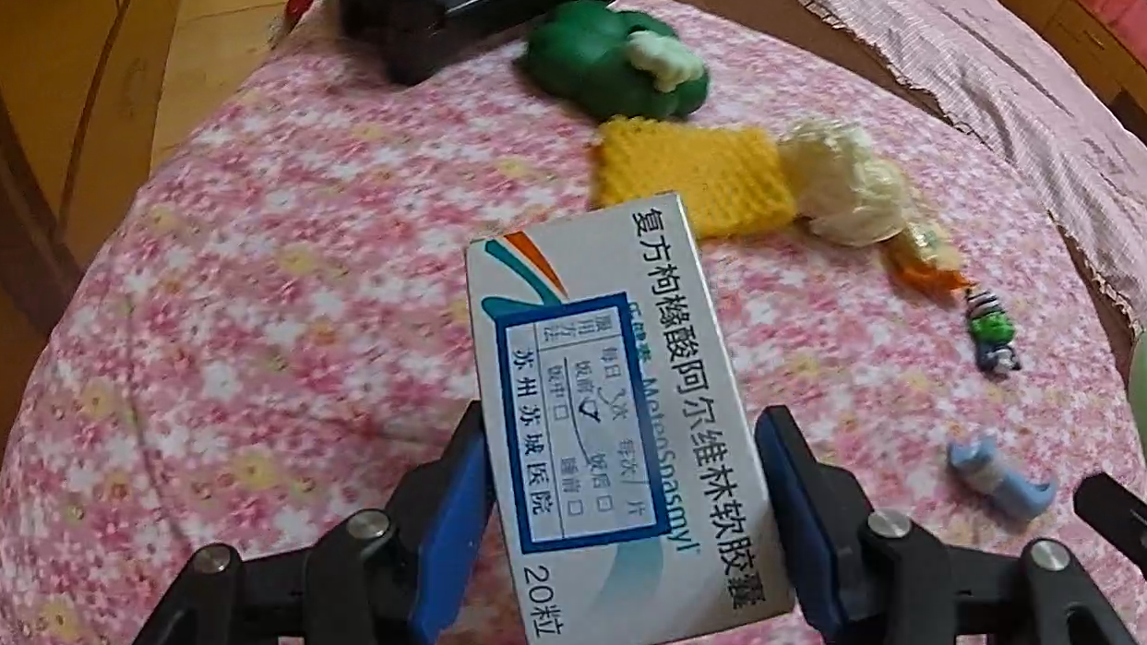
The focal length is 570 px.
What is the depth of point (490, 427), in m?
0.102
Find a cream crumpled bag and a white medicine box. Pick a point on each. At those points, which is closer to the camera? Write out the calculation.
Cream crumpled bag: at (847, 194), depth ≈ 23.0 cm
White medicine box: at (616, 434), depth ≈ 10.0 cm
Compare the depths: 10.0 < 23.0
Closer: white medicine box
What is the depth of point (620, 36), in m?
0.269
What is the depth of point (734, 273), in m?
0.225
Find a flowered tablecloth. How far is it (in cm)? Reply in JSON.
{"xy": [274, 361], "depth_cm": 14.1}
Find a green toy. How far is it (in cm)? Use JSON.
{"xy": [616, 65], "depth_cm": 24.8}
